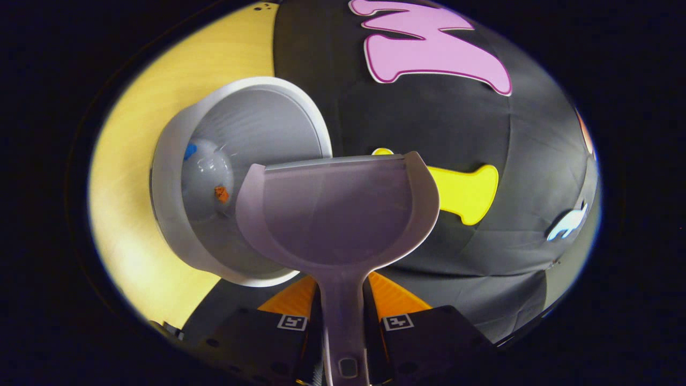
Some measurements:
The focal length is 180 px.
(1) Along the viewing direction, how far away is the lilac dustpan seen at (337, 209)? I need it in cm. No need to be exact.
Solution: Approximately 17 centimeters.
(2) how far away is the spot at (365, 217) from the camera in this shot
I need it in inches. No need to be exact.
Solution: It's roughly 7 inches from the lens.
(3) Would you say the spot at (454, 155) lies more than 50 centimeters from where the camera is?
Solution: No.
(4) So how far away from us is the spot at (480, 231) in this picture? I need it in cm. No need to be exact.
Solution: Roughly 41 centimeters from the viewpoint.
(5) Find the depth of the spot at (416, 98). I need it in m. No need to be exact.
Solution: Close to 0.29 meters.
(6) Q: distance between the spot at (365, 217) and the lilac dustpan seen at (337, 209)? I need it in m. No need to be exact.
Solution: They're about 0.03 meters apart.
